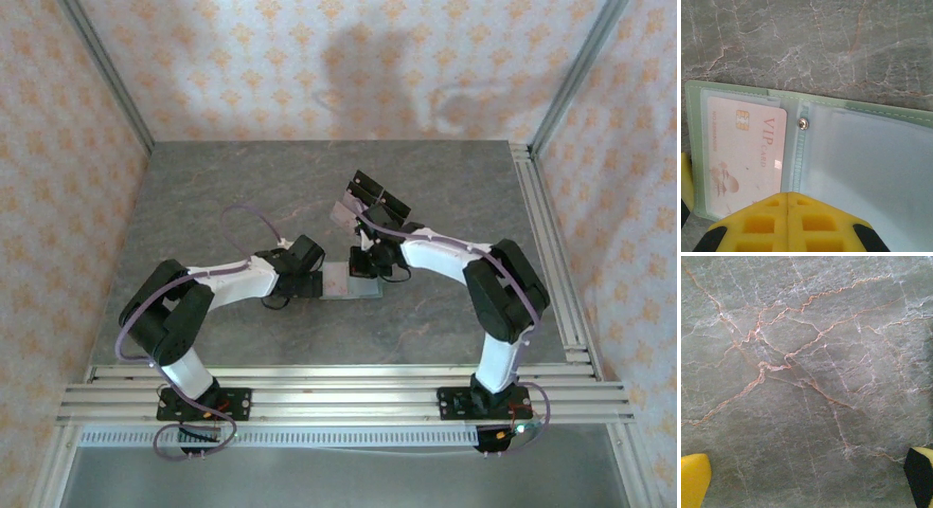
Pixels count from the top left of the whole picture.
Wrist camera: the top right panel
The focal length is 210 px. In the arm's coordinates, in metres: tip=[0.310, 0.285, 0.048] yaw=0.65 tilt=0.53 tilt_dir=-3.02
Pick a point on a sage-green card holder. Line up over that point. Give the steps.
Sage-green card holder: pixel (932, 123)
Where the gripper would land: (811, 176)
Offset right in the picture ≈ 0.054 m
Offset up in the picture ≈ 0.035 m
Picture right, in the arm's axes = (cos(yaw), sin(yaw)) = (cos(0.65), sin(0.65)) = (0.796, 0.605)
Picture up, in the arm's axes = (-sin(yaw), cos(yaw)) = (-0.605, 0.796)
Move = offset right × picture right + offset up × picture up = 0.054 × (0.796, 0.605) + 0.035 × (-0.605, 0.796) = (0.022, 0.061) m
Goal = tip + move = (0.310, 0.285) + (0.022, 0.061) = (0.332, 0.346) m
Distance to move = √(0.022² + 0.061²) = 0.065 m
Lined up to begin with (within 0.02 m)? 0.065 ≥ 0.02, so no
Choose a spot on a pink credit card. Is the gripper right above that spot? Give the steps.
Pink credit card: pixel (743, 152)
Where the gripper would land: (811, 176)
Offset right in the picture ≈ -0.048 m
Offset up in the picture ≈ 0.008 m
Picture right, in the arm's axes = (cos(yaw), sin(yaw)) = (cos(0.65), sin(0.65)) = (0.796, 0.605)
Picture up, in the arm's axes = (-sin(yaw), cos(yaw)) = (-0.605, 0.796)
Move = offset right × picture right + offset up × picture up = -0.048 × (0.796, 0.605) + 0.008 × (-0.605, 0.796) = (-0.043, -0.023) m
Goal = tip + move = (0.310, 0.285) + (-0.043, -0.023) = (0.267, 0.262) m
Distance to move = √((-0.043)² + (-0.023)²) = 0.049 m
Lined up (within 0.02 m)? 0.049 ≥ 0.02, so no
